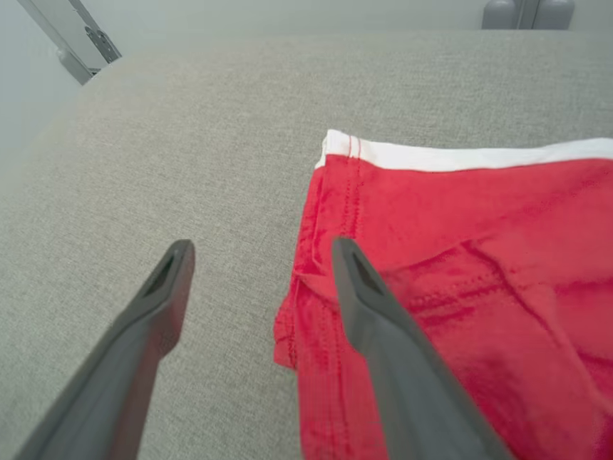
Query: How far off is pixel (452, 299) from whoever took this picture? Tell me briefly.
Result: Depth: 0.133 m.
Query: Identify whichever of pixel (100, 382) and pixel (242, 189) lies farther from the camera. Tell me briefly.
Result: Farther: pixel (242, 189)
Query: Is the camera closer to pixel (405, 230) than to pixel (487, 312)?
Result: No
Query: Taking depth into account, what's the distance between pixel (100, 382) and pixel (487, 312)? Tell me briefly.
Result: roughly 0.119 m
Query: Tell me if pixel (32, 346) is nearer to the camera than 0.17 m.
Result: No
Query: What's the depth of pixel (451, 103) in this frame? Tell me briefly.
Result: Looks like 0.254 m.
